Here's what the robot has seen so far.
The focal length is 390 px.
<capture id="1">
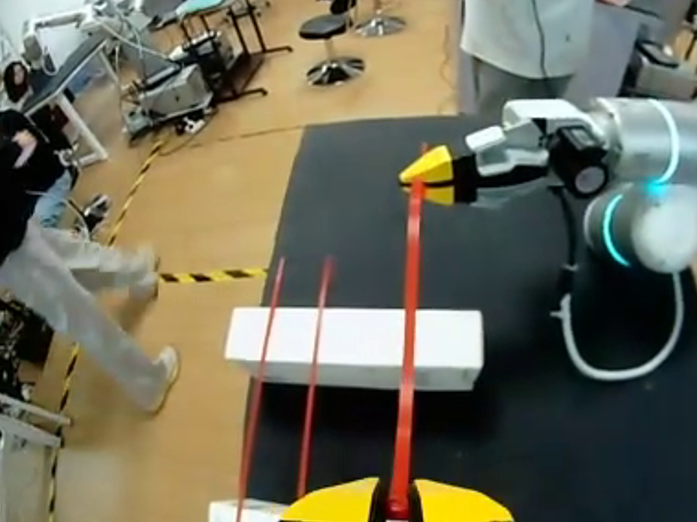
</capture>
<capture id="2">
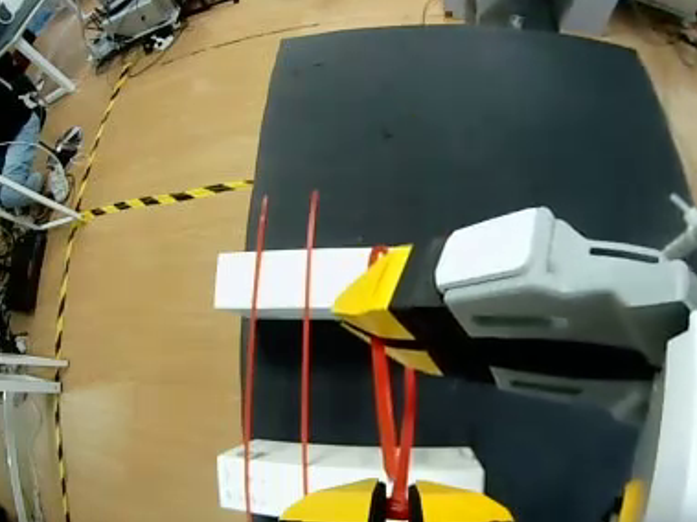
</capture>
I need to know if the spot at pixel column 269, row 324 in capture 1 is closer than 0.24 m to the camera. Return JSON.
{"estimate": false}

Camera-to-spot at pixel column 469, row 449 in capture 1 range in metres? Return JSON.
{"estimate_m": 0.406}

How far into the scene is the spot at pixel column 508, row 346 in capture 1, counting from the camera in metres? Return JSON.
{"estimate_m": 0.464}

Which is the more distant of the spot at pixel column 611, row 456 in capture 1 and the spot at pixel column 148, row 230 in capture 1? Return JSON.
{"estimate": "spot at pixel column 148, row 230 in capture 1"}

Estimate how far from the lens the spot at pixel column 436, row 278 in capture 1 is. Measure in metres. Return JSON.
{"estimate_m": 0.536}

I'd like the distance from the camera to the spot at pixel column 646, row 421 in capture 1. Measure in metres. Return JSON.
{"estimate_m": 0.363}

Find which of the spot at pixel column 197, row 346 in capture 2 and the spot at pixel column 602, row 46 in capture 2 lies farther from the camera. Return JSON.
{"estimate": "spot at pixel column 197, row 346 in capture 2"}

